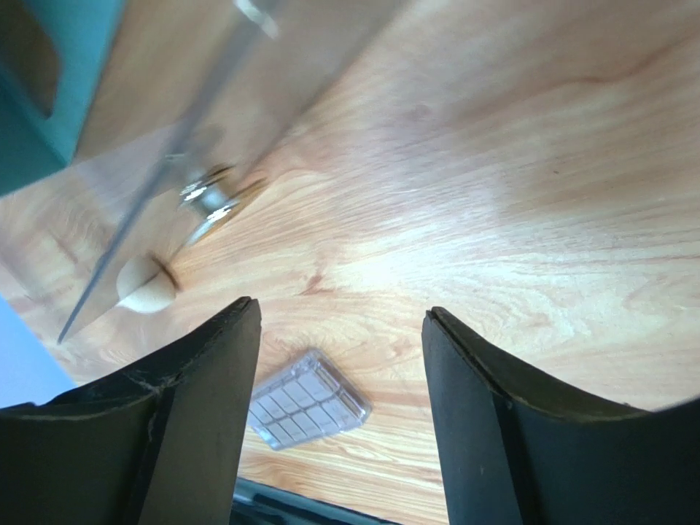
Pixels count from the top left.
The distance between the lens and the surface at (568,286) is seventeen centimetres.
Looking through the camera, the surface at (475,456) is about nine centimetres away.
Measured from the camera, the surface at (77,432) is five centimetres away.
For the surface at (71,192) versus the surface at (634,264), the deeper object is the surface at (71,192).
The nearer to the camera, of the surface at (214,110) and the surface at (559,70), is the surface at (559,70).
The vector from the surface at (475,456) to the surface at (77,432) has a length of seven centimetres.
